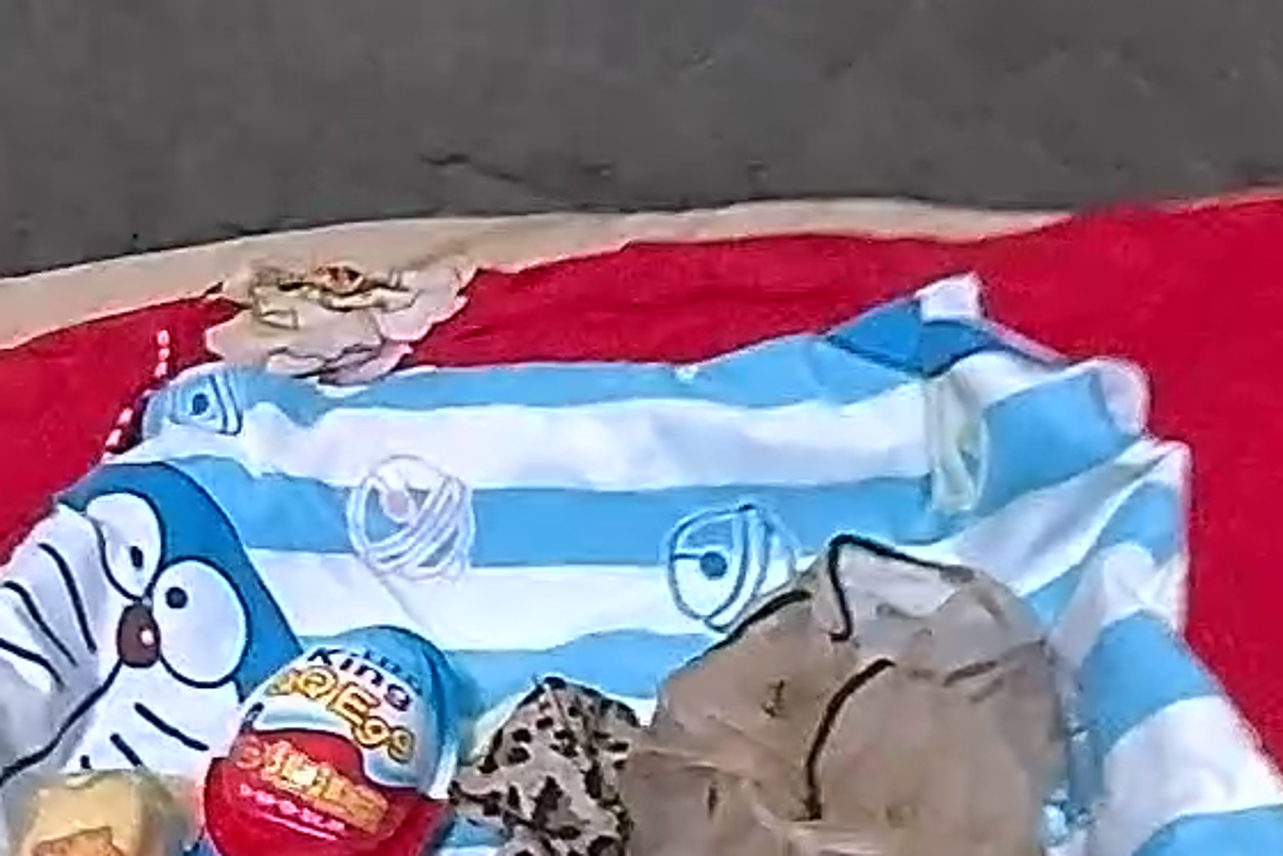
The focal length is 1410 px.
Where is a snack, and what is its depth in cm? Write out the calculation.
Position in the image: (322, 806)
Edges: (241, 712), (440, 831)
Size in the image = √((440 − 241)² + (831 − 712)²) = 232 px
True size ≈ 5.2 cm
Depth = focal length × true size ÷ size in the image = 1410 × 5.2 ÷ 232 = 31.6 cm
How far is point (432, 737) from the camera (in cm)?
31.6
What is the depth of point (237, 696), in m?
0.379
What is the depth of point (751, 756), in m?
0.260
